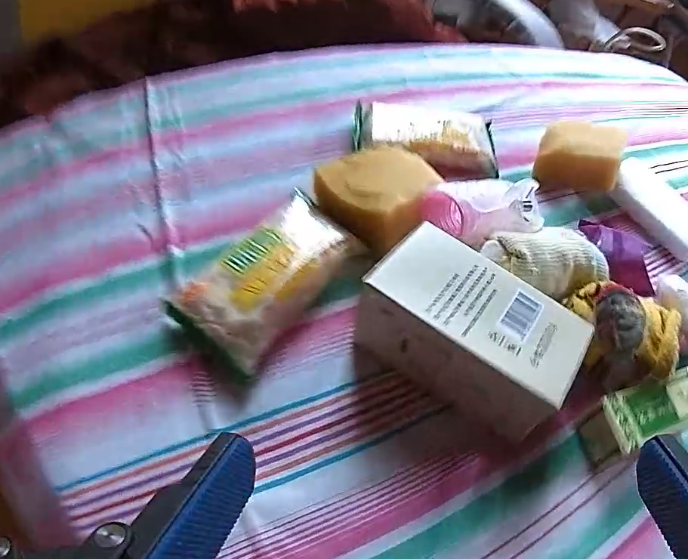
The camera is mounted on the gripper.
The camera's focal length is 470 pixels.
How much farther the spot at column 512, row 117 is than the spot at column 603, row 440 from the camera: 18 centimeters.
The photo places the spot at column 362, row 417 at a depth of 21 centimeters.
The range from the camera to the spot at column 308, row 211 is 26 centimeters.
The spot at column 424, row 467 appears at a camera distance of 20 centimeters.
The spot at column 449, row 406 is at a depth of 22 centimeters.
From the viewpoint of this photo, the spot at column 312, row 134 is 33 centimeters away.
